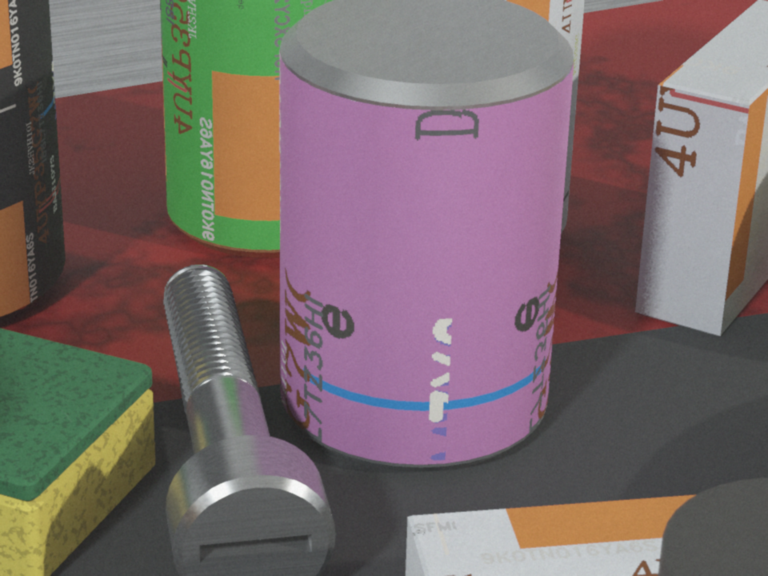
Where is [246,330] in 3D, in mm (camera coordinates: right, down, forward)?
(-41, 13, 563)

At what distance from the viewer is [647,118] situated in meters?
0.710

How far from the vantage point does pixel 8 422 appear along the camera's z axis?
45.8 cm

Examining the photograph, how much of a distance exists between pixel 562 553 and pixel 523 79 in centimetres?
12.0

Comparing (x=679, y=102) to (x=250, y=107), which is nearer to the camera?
(x=679, y=102)

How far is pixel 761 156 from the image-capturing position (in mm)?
554

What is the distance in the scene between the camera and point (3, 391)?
1.543ft

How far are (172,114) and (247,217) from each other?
4.0 centimetres

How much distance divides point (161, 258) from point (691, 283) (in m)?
0.167

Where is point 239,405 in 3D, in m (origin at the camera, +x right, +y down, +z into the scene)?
(-0.036, 0.029, 0.473)

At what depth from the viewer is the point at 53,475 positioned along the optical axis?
44.4cm

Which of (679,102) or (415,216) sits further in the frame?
(679,102)

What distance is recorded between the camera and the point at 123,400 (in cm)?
47.1

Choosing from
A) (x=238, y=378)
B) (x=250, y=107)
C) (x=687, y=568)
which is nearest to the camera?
(x=687, y=568)

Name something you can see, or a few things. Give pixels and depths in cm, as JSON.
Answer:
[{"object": "can", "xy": [420, 226], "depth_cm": 46.0}, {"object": "box", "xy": [710, 182], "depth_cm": 54.5}]

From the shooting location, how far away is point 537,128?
46.0 cm

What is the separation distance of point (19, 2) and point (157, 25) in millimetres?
413

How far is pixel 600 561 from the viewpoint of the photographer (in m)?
0.396
